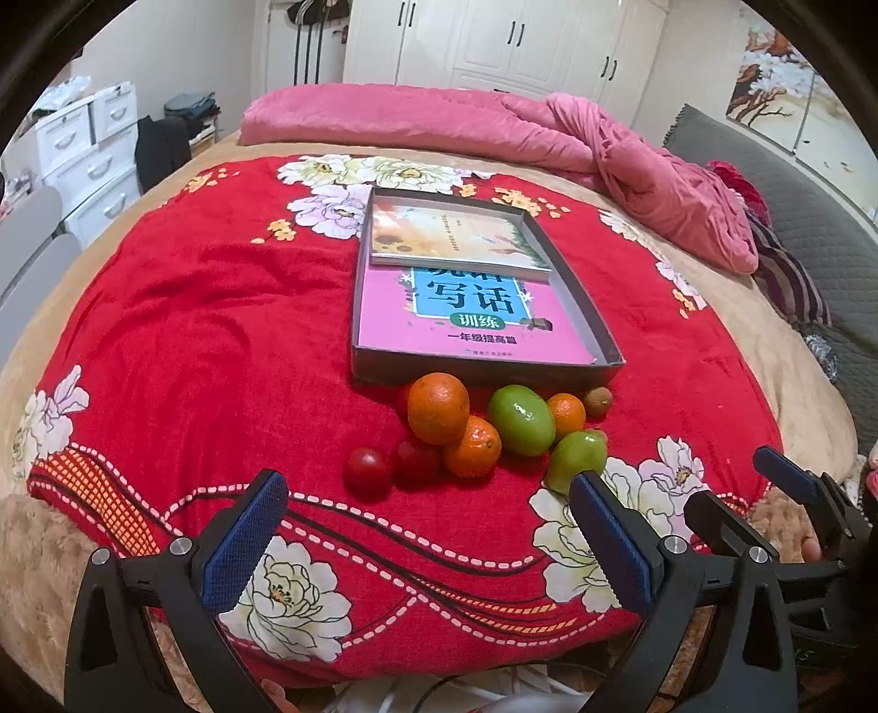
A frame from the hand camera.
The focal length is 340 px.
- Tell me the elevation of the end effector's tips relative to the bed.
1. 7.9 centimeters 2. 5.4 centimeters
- 1. 7.9 centimeters
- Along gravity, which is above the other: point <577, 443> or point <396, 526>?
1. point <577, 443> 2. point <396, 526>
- 1. point <577, 443>
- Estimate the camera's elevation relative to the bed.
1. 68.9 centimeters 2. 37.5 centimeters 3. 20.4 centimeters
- 3. 20.4 centimeters
